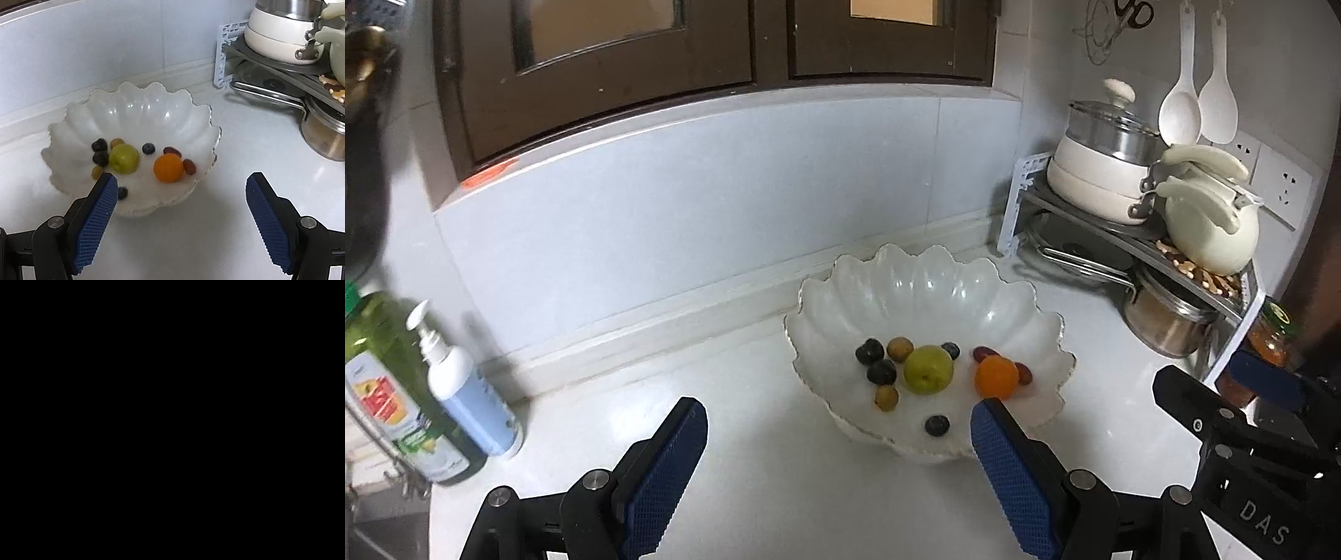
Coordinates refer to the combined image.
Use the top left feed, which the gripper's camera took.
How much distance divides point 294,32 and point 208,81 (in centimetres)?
28.1

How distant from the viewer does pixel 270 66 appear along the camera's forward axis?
1.248ft

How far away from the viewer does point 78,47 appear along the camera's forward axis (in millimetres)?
400

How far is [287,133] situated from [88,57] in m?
0.437

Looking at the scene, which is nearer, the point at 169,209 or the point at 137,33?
the point at 169,209

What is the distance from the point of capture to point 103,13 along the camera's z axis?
379 millimetres

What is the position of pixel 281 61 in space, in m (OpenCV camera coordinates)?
(0.204, -0.143, 0.381)

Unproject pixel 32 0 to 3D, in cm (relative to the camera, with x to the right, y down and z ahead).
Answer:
(-29.1, -27.0, 34.3)

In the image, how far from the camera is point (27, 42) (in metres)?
0.342

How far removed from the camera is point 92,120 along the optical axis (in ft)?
1.407

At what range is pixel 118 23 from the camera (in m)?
0.406

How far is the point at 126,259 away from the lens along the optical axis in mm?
276

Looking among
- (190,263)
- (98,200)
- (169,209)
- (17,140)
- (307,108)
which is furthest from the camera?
(17,140)

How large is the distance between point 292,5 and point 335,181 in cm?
33.0

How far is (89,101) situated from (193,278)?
13.93 inches

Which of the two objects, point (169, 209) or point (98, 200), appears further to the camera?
point (169, 209)

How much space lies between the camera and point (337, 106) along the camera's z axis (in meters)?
0.299
